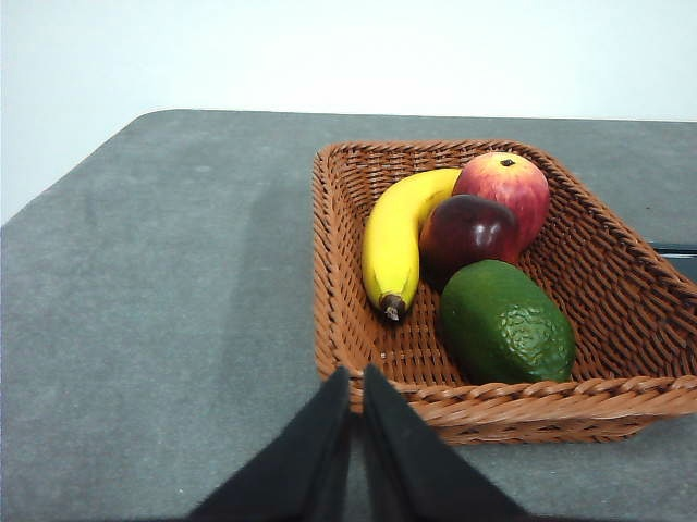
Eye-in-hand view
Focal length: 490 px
**Question:** Taking the brown wicker basket @ (630,307) as reference, does the yellow banana @ (400,211) lie to the right or left of it in the picture?
**Answer:** Left

**Question:** In this wrist-camera image, is the avocado @ (506,334) closer to the camera than the yellow banana @ (400,211) or farther from it?
**Answer:** Closer

**Question:** Moving the brown wicker basket @ (630,307) toward the avocado @ (506,334): is that a move to the left or to the right in this view?
**Answer:** Left

**Question:** On screen, must the yellow banana @ (400,211) move down or up to reach the avocado @ (506,334)?
**Answer:** Down

